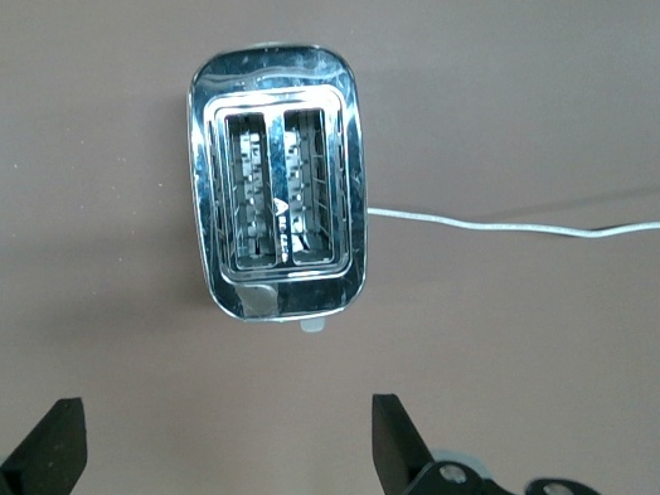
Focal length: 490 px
The forward distance from the fingertips along the gripper's pointing direction to the toaster at pixel x=278, y=199 is 29.2 cm.
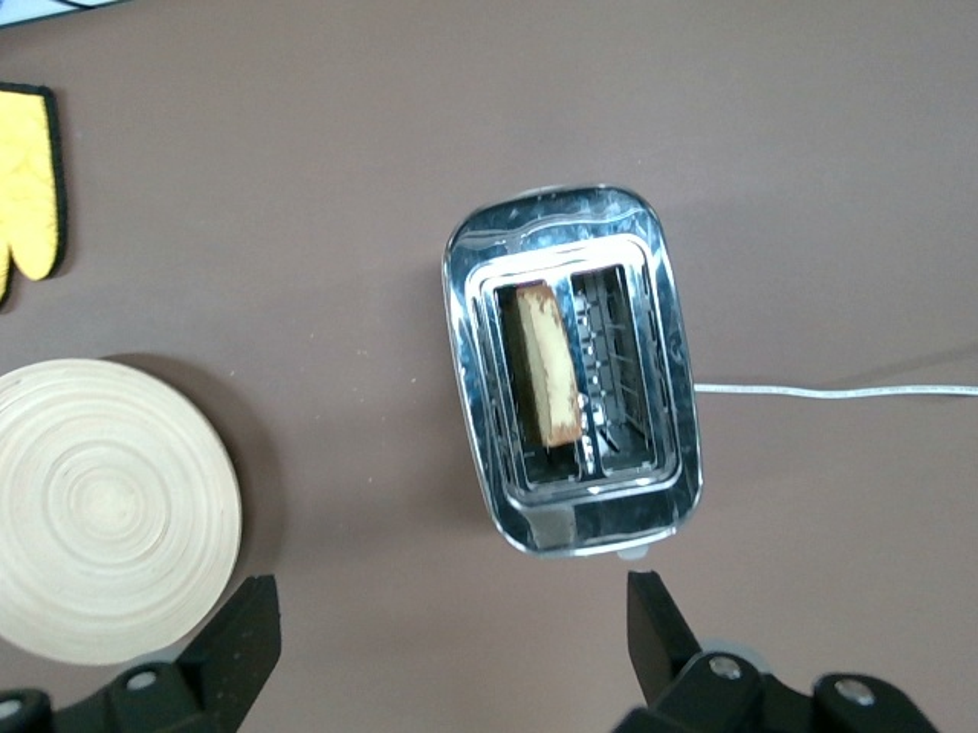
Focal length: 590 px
The forward distance from the fingertips along the gripper's pointing direction to the bread at pixel x=547, y=364 is 21.2 cm.
